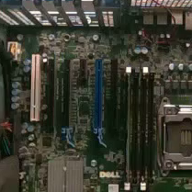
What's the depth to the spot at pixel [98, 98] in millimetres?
230 mm
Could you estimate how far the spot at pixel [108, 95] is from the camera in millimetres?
230 mm
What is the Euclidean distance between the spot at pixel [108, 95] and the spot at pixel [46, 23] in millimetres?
59 mm
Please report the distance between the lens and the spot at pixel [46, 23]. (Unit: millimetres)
227 mm
